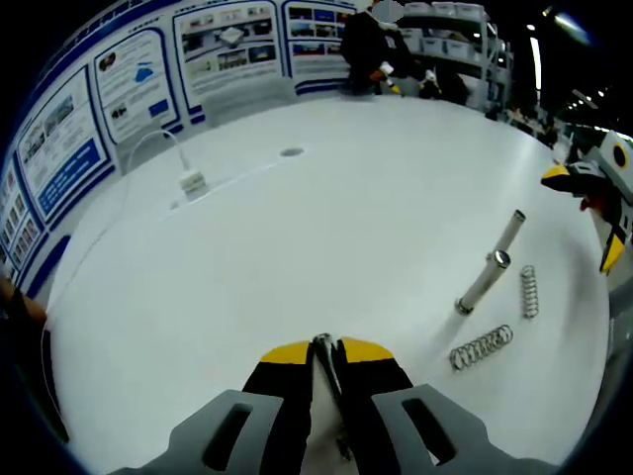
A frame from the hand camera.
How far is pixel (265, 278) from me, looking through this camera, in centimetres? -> It's about 16.1 cm away.
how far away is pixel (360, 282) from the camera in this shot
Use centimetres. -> Looks like 15.2 cm.
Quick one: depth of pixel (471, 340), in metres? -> I'd estimate 0.106 m.
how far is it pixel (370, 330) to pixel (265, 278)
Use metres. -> Approximately 0.088 m.
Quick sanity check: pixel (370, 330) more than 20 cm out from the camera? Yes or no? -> No
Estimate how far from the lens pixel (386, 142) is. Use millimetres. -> Somewhere near 354 mm.
